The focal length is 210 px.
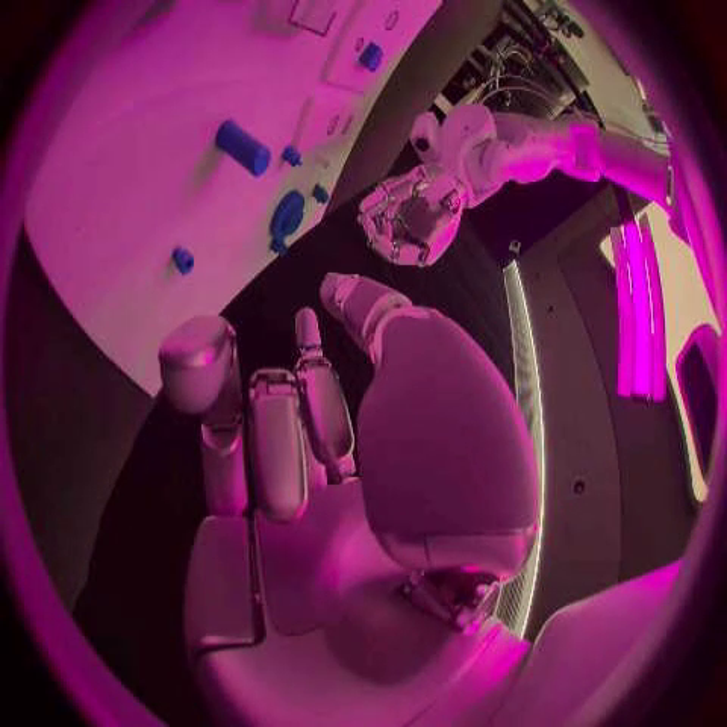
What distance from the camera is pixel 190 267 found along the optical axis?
0.109m
